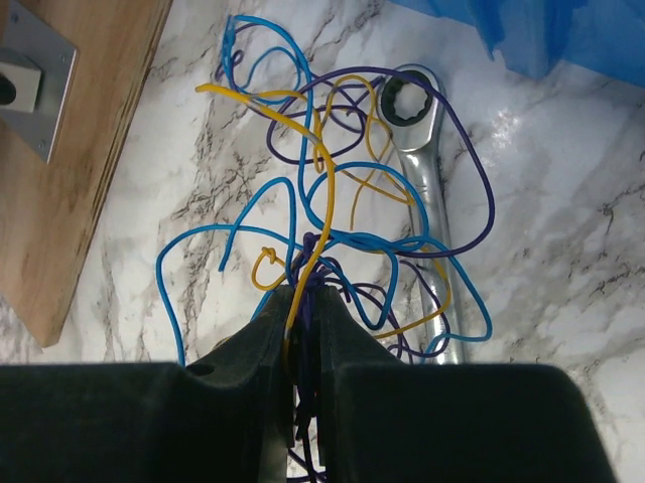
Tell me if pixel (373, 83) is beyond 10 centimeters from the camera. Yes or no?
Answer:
yes
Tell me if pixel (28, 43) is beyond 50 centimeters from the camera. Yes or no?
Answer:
no
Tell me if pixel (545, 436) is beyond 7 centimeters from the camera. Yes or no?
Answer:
no
